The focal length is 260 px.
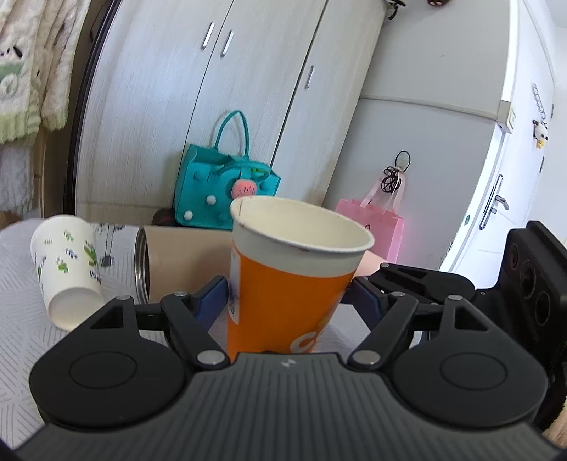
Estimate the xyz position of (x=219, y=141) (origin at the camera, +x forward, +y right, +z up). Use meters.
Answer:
(0.843, -0.225, 0.260)

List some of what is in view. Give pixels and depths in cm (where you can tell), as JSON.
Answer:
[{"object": "pink bag", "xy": [376, 227]}, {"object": "brown metal-rimmed tumbler", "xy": [177, 262], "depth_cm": 19.1}, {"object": "orange paper cup", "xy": [284, 284], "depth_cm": 12.3}, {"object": "teal bag", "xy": [223, 192], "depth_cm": 72.4}, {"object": "white tablecloth", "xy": [21, 319]}]

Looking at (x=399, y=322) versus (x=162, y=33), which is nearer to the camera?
(x=399, y=322)

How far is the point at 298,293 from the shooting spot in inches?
4.88

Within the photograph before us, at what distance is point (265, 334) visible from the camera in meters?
0.135

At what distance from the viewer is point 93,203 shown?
2.250 ft

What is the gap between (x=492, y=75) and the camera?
597mm

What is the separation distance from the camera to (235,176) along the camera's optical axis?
0.717 meters

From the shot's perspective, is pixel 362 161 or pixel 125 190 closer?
pixel 125 190

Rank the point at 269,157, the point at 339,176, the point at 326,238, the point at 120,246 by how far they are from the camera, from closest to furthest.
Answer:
1. the point at 326,238
2. the point at 120,246
3. the point at 269,157
4. the point at 339,176

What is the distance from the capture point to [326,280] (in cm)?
12.4

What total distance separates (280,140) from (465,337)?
0.989m

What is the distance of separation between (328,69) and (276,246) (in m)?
1.056

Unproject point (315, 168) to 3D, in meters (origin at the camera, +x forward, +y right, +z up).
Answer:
(1.147, 0.124, 0.222)

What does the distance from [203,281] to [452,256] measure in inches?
33.76

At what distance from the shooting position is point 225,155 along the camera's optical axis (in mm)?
802

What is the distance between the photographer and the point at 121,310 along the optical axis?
80mm

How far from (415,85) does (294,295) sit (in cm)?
109.0
